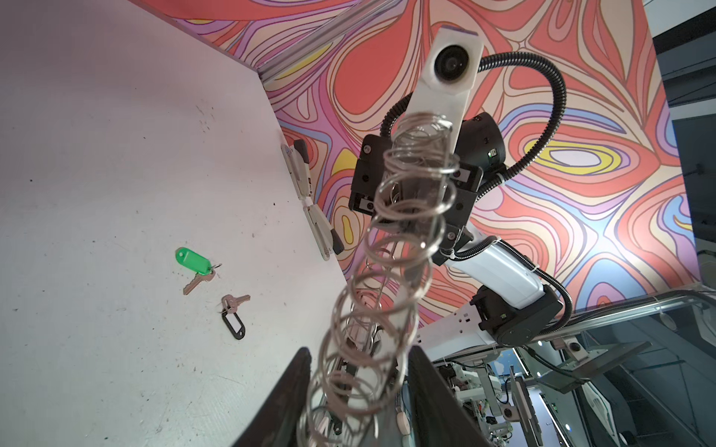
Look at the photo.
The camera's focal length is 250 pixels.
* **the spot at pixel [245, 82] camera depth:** 633 mm
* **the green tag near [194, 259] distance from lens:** 336 mm
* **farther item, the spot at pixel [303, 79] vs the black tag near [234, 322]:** The spot at pixel [303, 79]
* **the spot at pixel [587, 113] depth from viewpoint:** 650 mm
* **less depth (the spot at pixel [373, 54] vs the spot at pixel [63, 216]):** The spot at pixel [63, 216]
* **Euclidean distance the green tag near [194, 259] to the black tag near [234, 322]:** 100 mm
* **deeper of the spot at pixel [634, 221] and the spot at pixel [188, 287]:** The spot at pixel [634, 221]
